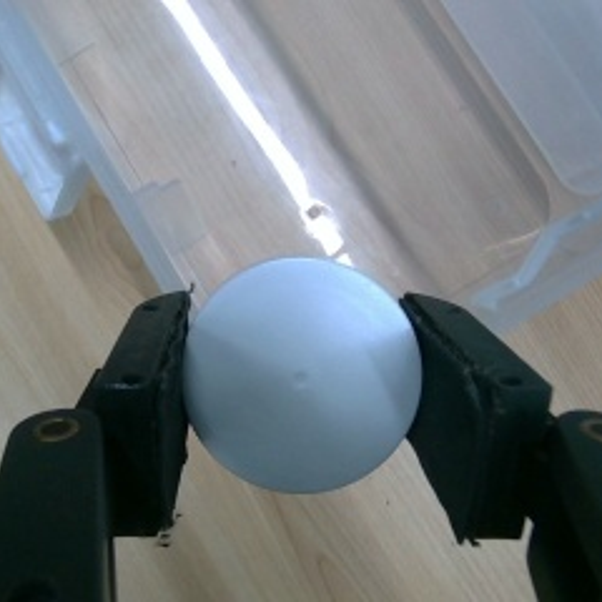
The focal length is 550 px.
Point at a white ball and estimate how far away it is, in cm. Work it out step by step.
Position in the image: (302, 347)
Edge pixels: (302, 259), (302, 492)
Size in the image = 492 - 259 = 233 px
True size: about 3.8 cm
Distance from the camera = focal length * true size / size in the image = 550 * 3.8 / 233 = 9.0 cm
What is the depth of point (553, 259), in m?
0.171
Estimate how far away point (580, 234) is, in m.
0.169
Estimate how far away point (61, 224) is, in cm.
28.2
